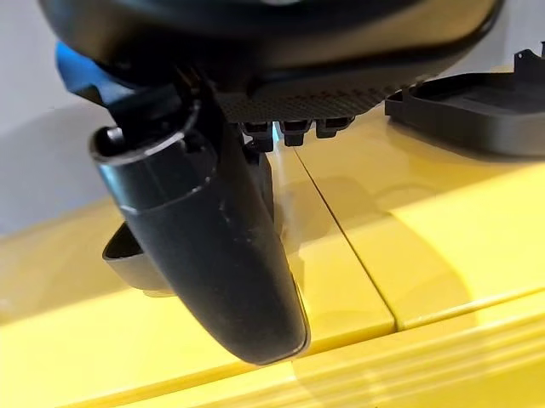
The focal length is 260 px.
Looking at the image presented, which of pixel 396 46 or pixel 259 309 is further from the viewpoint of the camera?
pixel 259 309

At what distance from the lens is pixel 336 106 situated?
0.070 metres

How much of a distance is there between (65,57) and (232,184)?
4.0cm

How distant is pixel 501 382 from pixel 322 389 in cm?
8.9

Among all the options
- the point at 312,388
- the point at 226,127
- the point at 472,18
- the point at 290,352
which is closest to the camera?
the point at 472,18

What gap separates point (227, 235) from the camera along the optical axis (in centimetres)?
6.3

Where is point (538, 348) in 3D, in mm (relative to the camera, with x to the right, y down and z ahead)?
(126, 64, 118)

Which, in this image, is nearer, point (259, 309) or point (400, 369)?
point (259, 309)

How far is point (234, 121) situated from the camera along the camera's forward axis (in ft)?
0.241

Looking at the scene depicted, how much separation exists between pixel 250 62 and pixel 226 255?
0.042 m

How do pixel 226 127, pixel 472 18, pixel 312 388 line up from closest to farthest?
1. pixel 472 18
2. pixel 226 127
3. pixel 312 388

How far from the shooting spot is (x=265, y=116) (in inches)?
2.83

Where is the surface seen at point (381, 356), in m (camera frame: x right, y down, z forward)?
(0.048, 0.063, 0.112)

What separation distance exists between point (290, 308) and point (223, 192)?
4.3 centimetres

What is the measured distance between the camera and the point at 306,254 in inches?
6.72

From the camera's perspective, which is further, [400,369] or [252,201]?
[400,369]

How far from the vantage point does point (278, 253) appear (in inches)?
3.01

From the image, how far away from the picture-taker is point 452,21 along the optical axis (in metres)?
0.042

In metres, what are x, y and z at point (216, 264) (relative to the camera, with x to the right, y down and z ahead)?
(-0.013, 0.012, 0.061)

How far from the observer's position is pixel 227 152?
61mm

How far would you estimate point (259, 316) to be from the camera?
75mm
